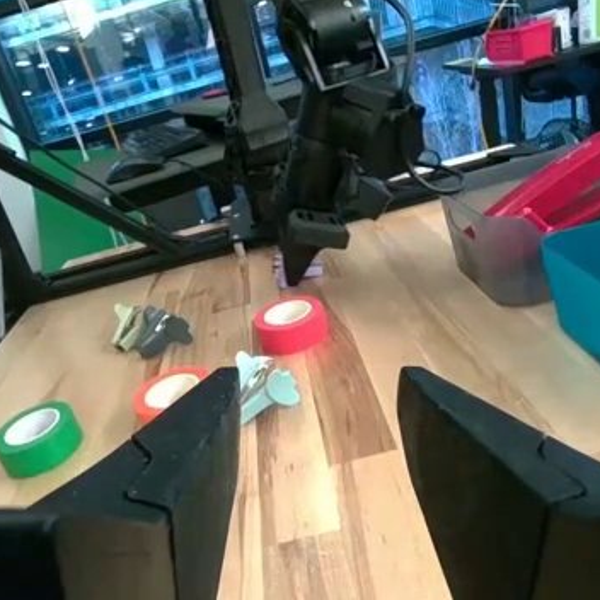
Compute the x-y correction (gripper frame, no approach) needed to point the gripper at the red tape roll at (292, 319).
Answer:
Right 0.004 m, then down 0.138 m
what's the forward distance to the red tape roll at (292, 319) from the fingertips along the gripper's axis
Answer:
Around 0.355 m
